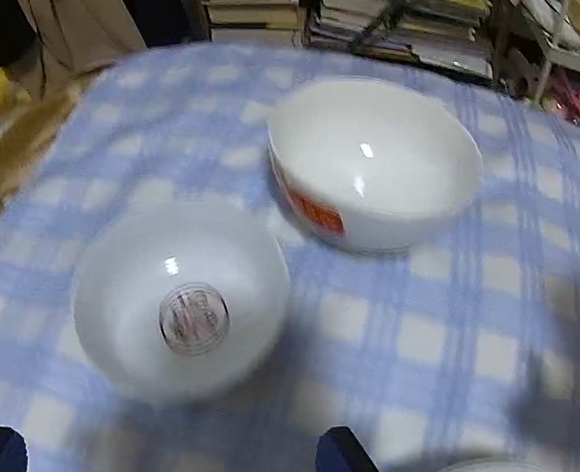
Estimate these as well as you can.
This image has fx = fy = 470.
Comparing how far the spot at pixel (124, 12) and the spot at pixel (159, 379) are from the camera, the farther is the spot at pixel (124, 12).
Along the camera's viewing axis, the spot at pixel (41, 211) is thirty-four centimetres out.
The spot at pixel (510, 28) lies at roughly eighty-nine centimetres from the camera.
The distance between the lens and the spot at pixel (486, 66) is ninety-eight centimetres.
Between the spot at pixel (136, 261) and the spot at pixel (87, 343), the one that lies farther from the camera is the spot at pixel (136, 261).
